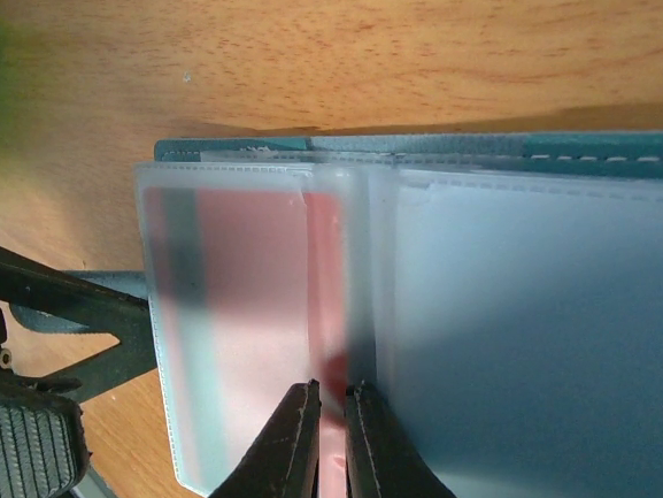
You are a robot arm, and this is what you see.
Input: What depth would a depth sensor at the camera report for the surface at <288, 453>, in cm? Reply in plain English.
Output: The range from the camera to the surface at <288, 453> is 6.5 centimetres.
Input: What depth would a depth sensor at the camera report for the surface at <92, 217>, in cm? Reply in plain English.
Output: The range from the camera to the surface at <92, 217> is 17.4 centimetres.
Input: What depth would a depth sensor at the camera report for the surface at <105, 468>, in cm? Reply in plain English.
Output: The range from the camera to the surface at <105, 468> is 23.3 centimetres.
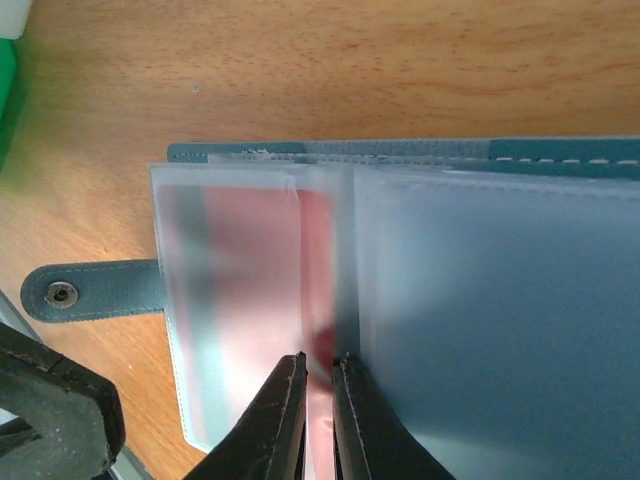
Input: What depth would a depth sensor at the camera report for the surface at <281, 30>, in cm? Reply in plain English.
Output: The range from the camera to the surface at <281, 30> is 9.0 centimetres.
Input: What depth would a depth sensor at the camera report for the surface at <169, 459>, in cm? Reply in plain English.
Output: The range from the camera to the surface at <169, 459> is 19.4 centimetres.
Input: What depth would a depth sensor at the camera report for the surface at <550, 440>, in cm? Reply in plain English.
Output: The range from the camera to the surface at <550, 440> is 6.4 centimetres.
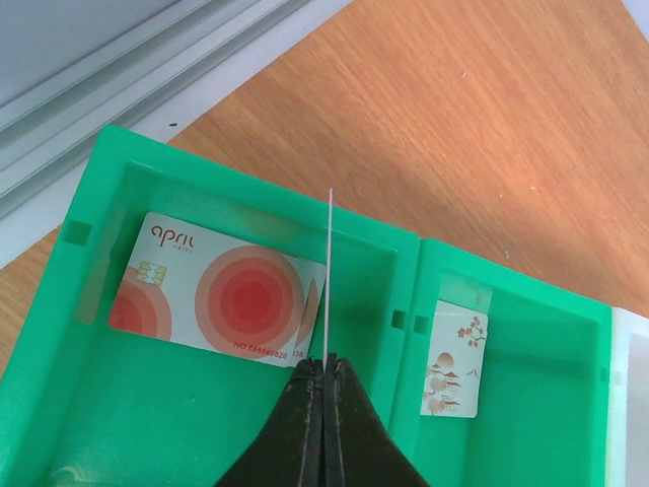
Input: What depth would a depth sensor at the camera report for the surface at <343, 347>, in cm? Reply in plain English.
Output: The range from the camera to the surface at <343, 347> is 17.3 centimetres.
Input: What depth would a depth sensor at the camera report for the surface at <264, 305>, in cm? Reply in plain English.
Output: The range from the camera to the surface at <264, 305> is 19.6 centimetres.
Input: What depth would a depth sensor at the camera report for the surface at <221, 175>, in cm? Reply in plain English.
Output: The range from the camera to the surface at <221, 175> is 13.2 centimetres.
